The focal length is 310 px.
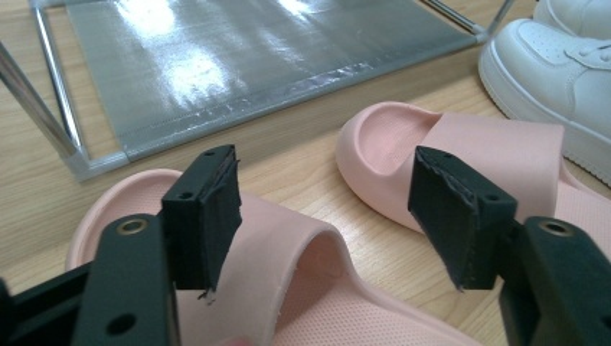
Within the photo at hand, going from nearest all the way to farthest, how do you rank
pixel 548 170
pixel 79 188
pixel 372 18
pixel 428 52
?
pixel 548 170 < pixel 79 188 < pixel 428 52 < pixel 372 18

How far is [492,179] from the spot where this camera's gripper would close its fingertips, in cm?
12.2

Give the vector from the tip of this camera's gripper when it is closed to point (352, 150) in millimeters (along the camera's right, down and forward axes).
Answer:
(23, -18, 108)

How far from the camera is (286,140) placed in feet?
0.876

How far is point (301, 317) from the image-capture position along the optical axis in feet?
0.564

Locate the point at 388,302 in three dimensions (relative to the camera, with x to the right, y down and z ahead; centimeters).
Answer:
(4.8, 7.4, 17.9)

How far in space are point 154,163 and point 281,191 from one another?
0.099 meters

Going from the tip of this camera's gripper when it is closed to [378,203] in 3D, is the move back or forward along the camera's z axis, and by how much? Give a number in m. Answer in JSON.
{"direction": "forward", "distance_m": 0.108}

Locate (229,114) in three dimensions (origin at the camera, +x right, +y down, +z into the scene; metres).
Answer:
(-0.066, -0.051, 0.271)

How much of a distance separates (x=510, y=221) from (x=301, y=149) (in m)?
0.198

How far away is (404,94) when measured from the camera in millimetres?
325

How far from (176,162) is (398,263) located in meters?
0.179

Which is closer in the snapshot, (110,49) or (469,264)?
(469,264)

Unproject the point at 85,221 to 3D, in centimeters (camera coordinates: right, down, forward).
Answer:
(-11.9, 2.6, 16.8)

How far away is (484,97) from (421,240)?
0.206 m

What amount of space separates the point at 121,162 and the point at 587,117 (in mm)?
383

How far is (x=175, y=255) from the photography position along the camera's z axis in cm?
7.5

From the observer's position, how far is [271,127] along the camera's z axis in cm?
27.4

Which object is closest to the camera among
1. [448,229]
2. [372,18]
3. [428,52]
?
[448,229]

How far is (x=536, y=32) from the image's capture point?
31.7 centimetres

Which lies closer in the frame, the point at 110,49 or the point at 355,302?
the point at 355,302

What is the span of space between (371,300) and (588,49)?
11.85 inches

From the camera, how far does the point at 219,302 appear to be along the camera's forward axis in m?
0.102

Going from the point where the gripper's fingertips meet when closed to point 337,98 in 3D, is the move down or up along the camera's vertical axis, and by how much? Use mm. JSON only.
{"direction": "up", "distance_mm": 75}

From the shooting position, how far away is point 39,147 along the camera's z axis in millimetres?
232

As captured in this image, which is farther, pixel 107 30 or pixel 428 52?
pixel 428 52

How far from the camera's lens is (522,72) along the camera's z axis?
0.994 ft
